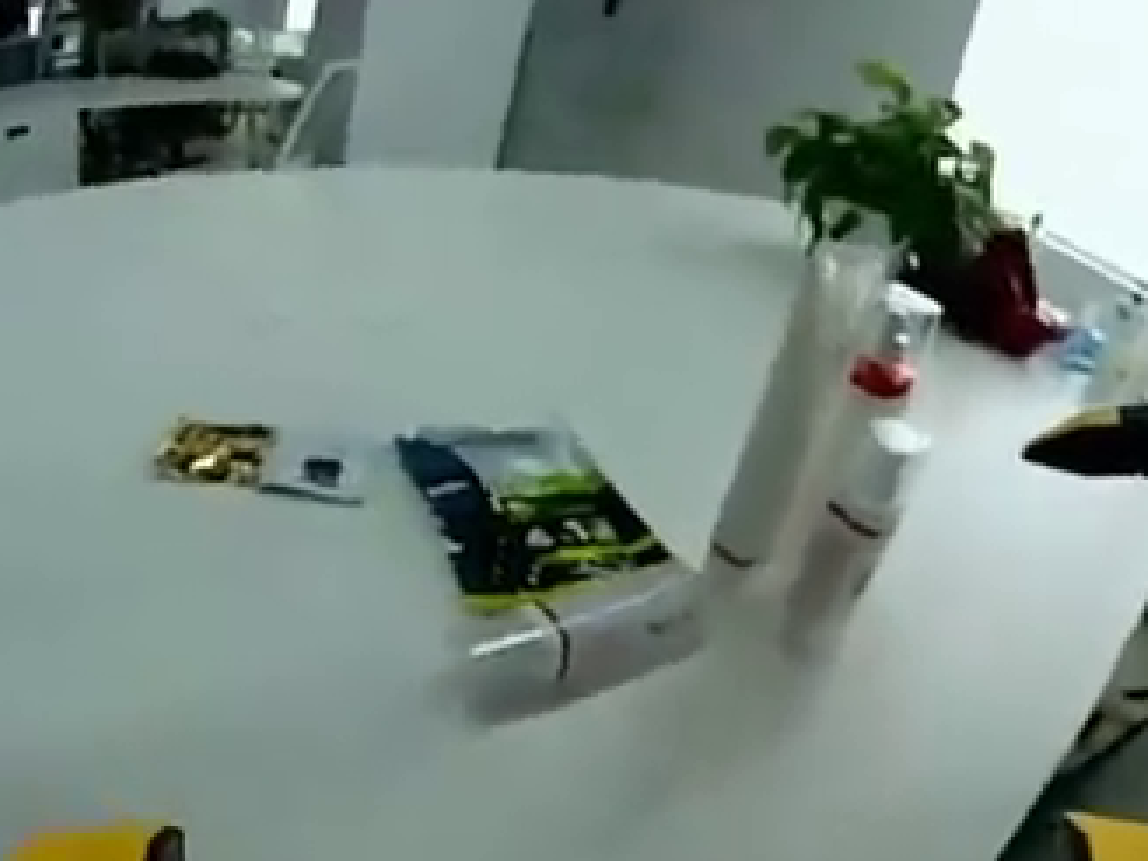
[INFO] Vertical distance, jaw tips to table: 13 centimeters.
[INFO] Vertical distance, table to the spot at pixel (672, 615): 2 centimeters.
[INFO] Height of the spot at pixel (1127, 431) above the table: 17 centimeters.
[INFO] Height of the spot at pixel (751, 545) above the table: 4 centimeters.
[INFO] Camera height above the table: 24 centimeters.
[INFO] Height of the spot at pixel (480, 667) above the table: 0 centimeters.
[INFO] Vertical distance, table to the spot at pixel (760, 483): 8 centimeters.
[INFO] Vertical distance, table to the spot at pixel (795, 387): 13 centimeters.
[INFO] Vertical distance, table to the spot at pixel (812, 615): 3 centimeters.
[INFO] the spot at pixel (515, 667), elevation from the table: 0 centimeters.
